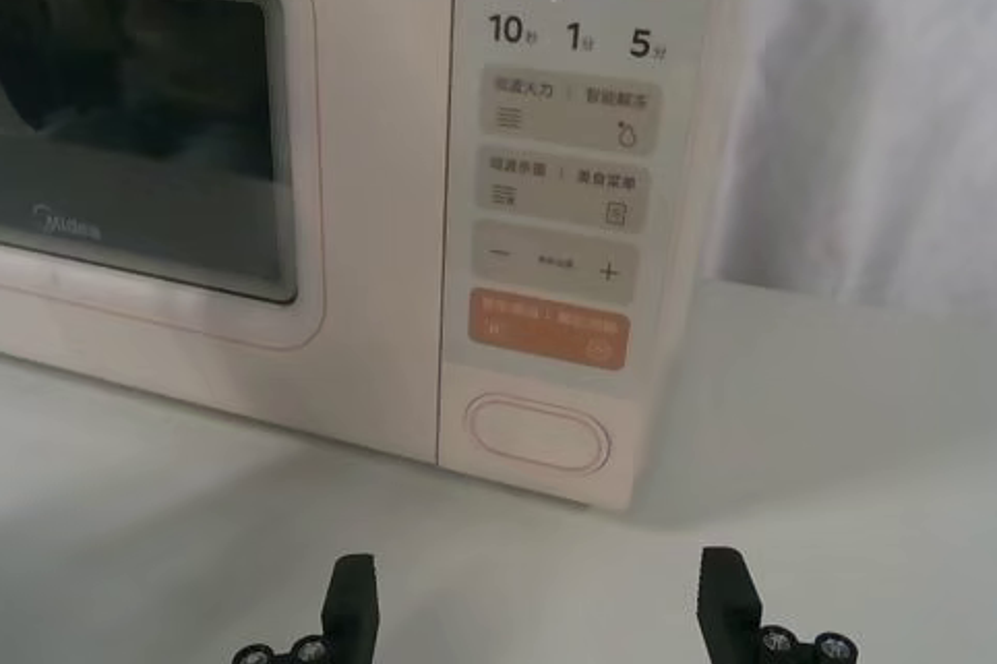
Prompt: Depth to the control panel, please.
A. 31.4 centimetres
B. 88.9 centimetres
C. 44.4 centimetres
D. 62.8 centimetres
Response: A.

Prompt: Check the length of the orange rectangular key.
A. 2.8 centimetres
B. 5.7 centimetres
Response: B.

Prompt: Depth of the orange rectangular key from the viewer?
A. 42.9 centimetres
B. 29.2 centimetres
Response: B.

